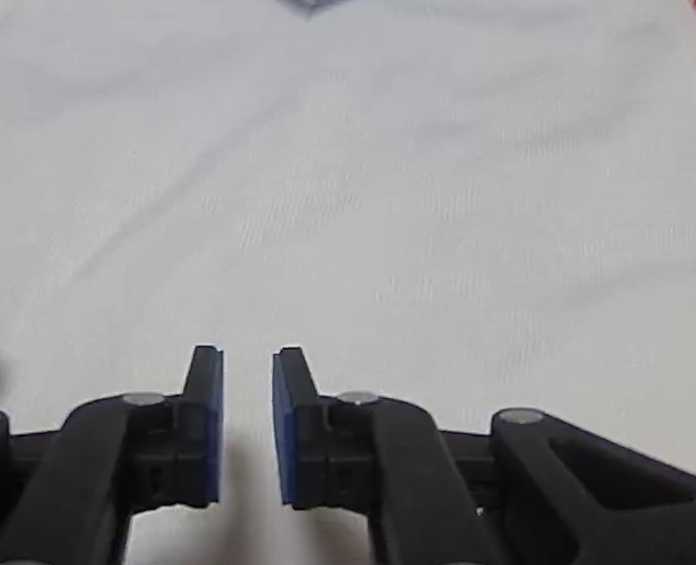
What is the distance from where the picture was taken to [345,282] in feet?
0.794

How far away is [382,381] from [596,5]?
8.73 inches

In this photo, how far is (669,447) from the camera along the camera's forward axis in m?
0.210

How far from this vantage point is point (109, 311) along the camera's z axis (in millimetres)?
233

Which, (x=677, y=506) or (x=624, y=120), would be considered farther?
(x=624, y=120)

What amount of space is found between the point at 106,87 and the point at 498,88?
0.536ft

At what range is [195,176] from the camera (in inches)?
10.52

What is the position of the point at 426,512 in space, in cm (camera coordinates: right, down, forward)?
(0.8, 2.3, 7.2)

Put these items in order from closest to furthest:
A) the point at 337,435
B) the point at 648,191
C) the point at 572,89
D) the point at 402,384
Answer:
the point at 337,435 → the point at 402,384 → the point at 648,191 → the point at 572,89

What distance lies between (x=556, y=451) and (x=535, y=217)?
0.180m

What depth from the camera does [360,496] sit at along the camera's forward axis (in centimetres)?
9.6

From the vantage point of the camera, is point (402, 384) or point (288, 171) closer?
point (402, 384)

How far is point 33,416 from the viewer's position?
0.694 ft

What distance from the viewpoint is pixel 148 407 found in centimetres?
9.6

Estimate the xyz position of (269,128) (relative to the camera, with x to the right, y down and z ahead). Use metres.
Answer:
(-0.030, -0.059, 0.282)

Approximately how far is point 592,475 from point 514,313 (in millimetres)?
156

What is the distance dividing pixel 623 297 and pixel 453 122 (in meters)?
0.096

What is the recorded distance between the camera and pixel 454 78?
30.1 cm

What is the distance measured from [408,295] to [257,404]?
59 millimetres

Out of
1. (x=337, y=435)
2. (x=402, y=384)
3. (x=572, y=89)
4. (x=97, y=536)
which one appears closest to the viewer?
(x=97, y=536)

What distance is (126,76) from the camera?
0.300 metres

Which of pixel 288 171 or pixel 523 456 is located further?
pixel 288 171

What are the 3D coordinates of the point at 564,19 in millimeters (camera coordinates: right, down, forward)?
(104, -118, 324)
